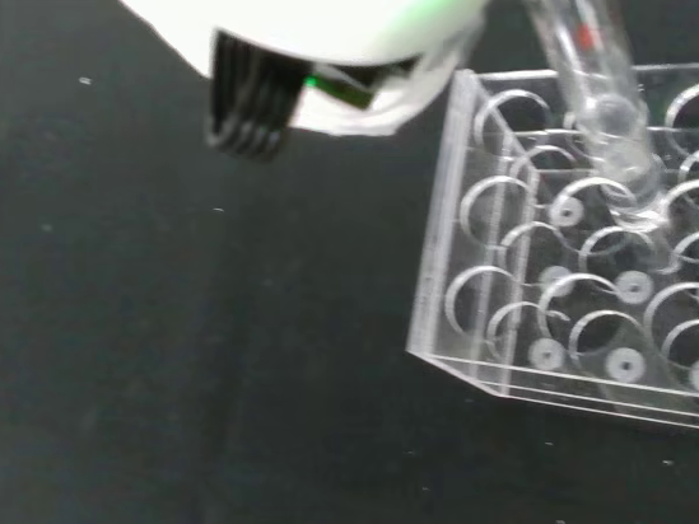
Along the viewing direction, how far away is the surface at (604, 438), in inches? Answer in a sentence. I'd estimate 9.2 inches.
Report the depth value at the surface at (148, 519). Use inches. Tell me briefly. Estimated at 11.7 inches.
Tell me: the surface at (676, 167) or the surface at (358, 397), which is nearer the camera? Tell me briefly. The surface at (676, 167), by the look of it.
